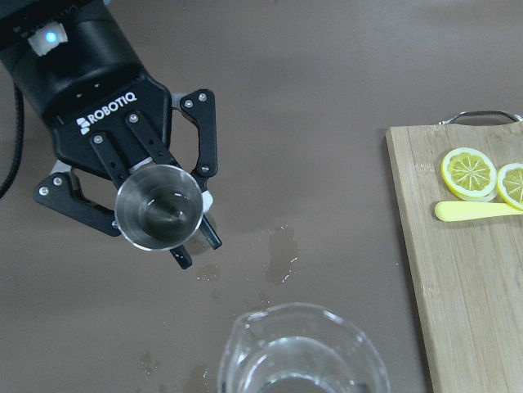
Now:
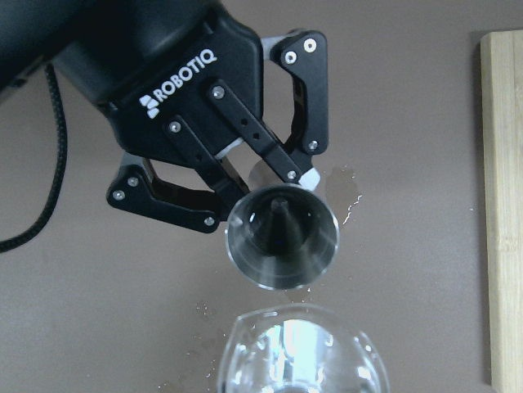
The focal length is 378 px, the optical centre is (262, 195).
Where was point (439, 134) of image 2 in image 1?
[362, 202]
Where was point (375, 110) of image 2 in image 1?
[309, 182]
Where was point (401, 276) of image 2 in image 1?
[341, 327]
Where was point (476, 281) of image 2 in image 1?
[411, 332]
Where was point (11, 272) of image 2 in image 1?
out of view
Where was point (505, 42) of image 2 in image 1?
[402, 134]
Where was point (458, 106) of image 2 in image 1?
[375, 180]
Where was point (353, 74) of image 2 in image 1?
[290, 156]
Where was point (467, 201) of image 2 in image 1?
[392, 256]
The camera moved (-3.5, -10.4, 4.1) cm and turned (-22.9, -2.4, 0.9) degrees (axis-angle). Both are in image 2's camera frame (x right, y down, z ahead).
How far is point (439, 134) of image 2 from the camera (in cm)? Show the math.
Same point in image 1: (362, 202)
Lens distortion: small
Corrected for the turn = (362, 202) rotated by (22.9, 2.4, -0.9) degrees = (387, 41)
Shift in y = 41 - 134 = -93 px
Pixels from centre = 41 - 195 = -154 px
Depth = (focal length * move down - pixels from centre * move ahead) / shift = (378 * (-10.4) - (-154) * 4.1) / (-93) = (-3931.2 - (-631.4)) / (-93) = -3299.8 / (-93) = 35.5 cm
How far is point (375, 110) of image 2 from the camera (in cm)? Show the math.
Same point in image 1: (309, 182)
Lens distortion: small
Corrected for the turn = (309, 182) rotated by (22.9, 2.4, -0.9) degrees = (330, 18)
Shift in y = 18 - 110 = -92 px
Pixels from centre = 18 - 195 = -177 px
Depth = (focal length * move down - pixels from centre * move ahead) / shift = (378 * (-10.4) - (-177) * 4.1) / (-92) = (-3931.2 - (-725.7)) / (-92) = -3205.5 / (-92) = 34.8 cm
